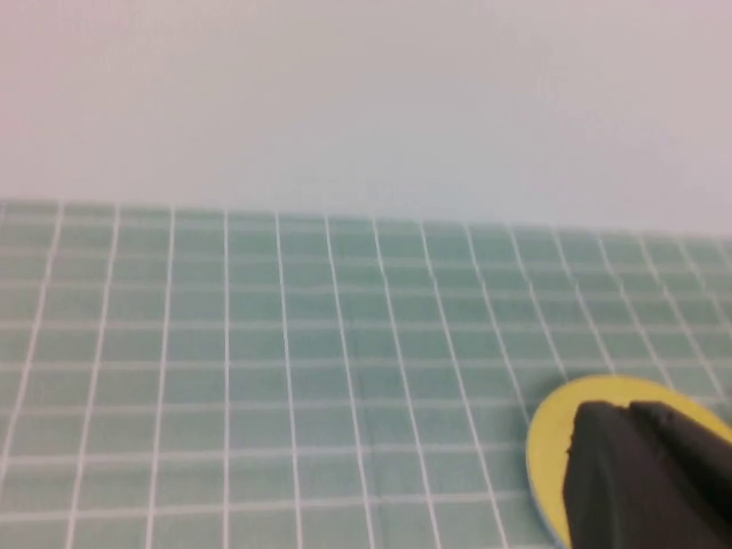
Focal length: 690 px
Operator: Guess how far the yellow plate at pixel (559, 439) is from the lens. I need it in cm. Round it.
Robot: Depth: 54 centimetres.
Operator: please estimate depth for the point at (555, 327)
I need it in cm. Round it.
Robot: The depth is 65 centimetres.
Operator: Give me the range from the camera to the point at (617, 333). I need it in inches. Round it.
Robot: Around 26 inches.
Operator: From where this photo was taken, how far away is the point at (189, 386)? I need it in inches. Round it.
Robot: I'd estimate 22 inches.
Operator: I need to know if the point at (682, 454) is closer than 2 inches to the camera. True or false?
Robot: False.
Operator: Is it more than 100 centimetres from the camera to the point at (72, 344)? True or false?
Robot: False.
